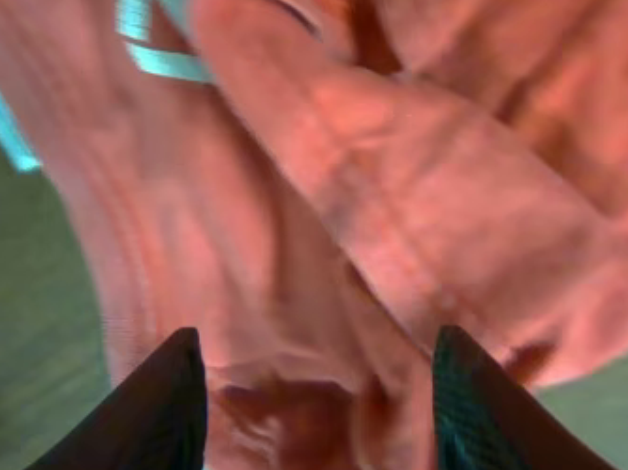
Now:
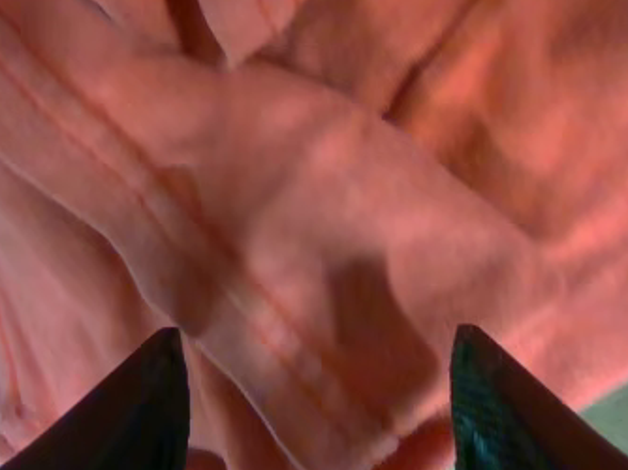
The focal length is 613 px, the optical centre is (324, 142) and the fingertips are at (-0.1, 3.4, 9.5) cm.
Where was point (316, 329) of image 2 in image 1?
[450, 272]
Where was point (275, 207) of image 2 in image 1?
[427, 181]
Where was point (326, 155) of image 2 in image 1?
[463, 146]
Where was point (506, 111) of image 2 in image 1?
[589, 118]
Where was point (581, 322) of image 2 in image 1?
out of view
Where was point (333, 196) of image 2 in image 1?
[467, 176]
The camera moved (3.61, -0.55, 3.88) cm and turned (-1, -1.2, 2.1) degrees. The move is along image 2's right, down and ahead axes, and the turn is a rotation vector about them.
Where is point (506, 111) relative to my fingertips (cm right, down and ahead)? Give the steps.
In image 1: (589, 118)
Lens distortion: small
Corrected for the turn = (589, 118) rotated by (1, 1.2, -2.1) degrees = (603, 97)
Disparity in x = 603 - 506 = 97 px
Pixels from centre = 603 - 324 = 279 px
Depth = (focal length × move right - pixels from centre × move ahead) / disparity = (613 × 3.61 - 279 × 3.88) / 97 = (2212.93 - 1082.52) / 97 = 1130.41 / 97 = 11.7 cm
Right of the camera = (x - centre x) × depth / focal length = (506 - 324) × 11.7 / 613 = 3.5 cm
Down from the camera = (y - centre y) × depth / focal length = (111 - 142) × 11.7 / 613 = -0.6 cm
Offset = (right, down, depth) - fingertips = (3.5, -0.6, 11.7) - (-0.1, 3.4, 9.5) = (3.6, -4.0, 2.2) cm
Between the fingers? no
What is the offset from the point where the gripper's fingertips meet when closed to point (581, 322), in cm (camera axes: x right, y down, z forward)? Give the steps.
In image 1: out of view, so can't triangulate
Depth by eye ≈ 12.7 cm
Right of the camera = (x - centre x) × depth / focal length = (581 - 324) × 12.7 / 613 = 5.3 cm
Down from the camera = (y - centre y) × depth / focal length = (322 - 142) × 12.7 / 613 = 3.7 cm
Offset = (right, down, depth) - fingertips = (5.3, 3.7, 12.7) - (-0.1, 3.4, 9.5) = (5.4, 0.3, 3.2) cm
Between the fingers? no
